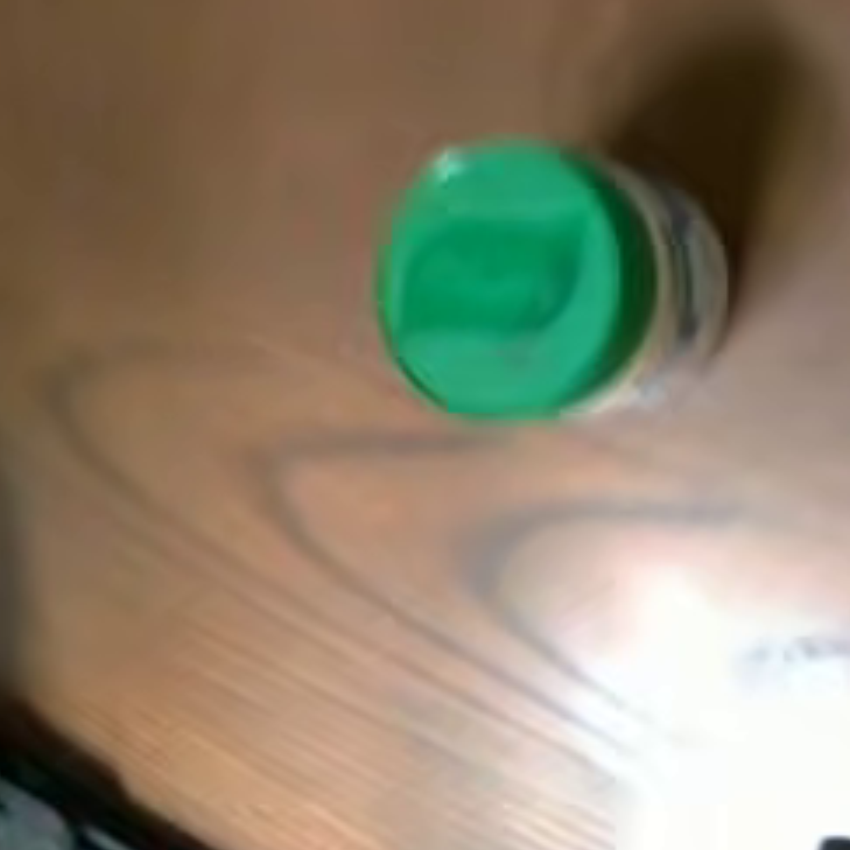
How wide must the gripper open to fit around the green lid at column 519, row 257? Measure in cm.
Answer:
6.7
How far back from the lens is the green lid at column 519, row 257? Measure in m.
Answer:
0.262
